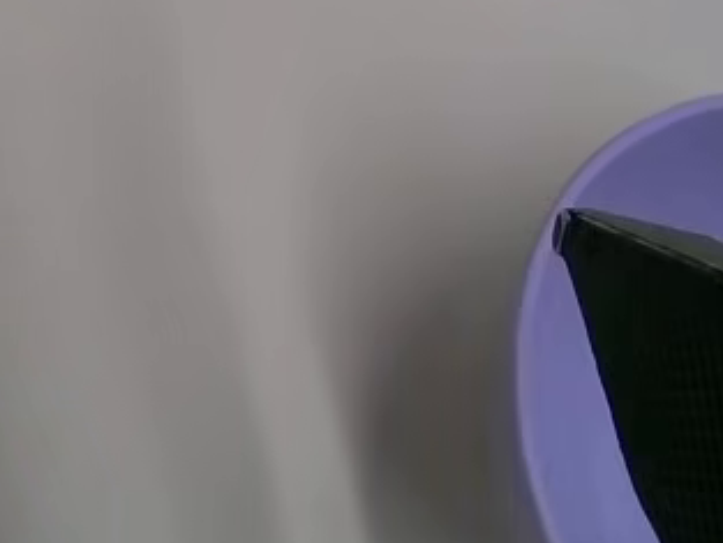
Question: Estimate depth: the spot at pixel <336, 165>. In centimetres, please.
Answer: Looks like 22.2cm.

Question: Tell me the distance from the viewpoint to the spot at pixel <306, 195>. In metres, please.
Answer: That's 0.217m.

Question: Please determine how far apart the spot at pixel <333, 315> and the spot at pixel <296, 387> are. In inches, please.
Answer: 0.7in

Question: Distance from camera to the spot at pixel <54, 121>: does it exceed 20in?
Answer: Nope.

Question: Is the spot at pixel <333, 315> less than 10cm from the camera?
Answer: Nope.

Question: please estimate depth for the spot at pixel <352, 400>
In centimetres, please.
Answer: The camera is 20.3cm from the spot at pixel <352, 400>.

